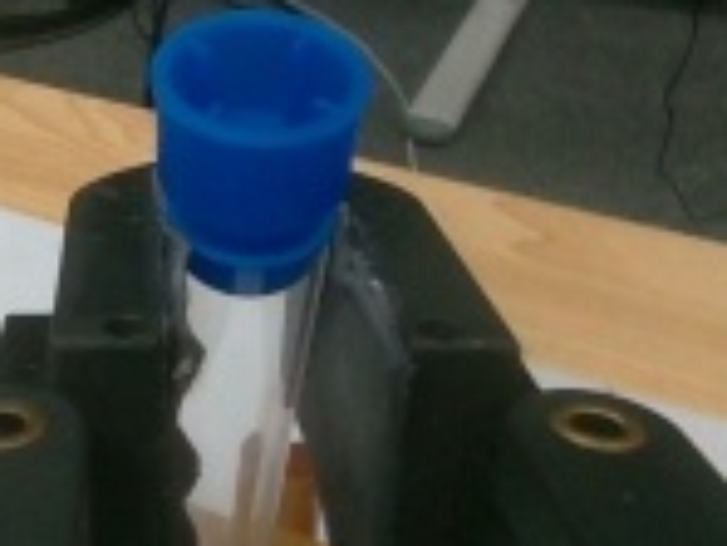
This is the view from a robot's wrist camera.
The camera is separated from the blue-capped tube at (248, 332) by 8 cm.
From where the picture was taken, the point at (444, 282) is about 9 cm away.
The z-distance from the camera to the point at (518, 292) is 37 cm.
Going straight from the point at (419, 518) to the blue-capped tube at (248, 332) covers 2 cm.
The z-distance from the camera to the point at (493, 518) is 8 cm.
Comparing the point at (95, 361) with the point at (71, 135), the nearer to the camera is the point at (95, 361).
